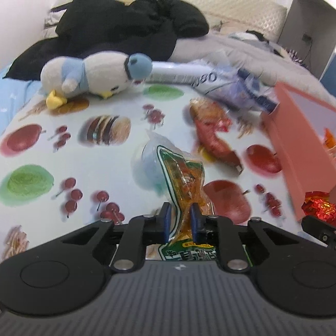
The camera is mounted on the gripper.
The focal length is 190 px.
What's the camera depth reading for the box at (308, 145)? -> About 278mm
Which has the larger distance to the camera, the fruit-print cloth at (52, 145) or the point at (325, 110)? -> The point at (325, 110)
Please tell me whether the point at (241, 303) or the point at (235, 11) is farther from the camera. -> The point at (235, 11)
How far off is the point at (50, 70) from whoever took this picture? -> About 329mm
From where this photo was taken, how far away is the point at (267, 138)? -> About 429mm
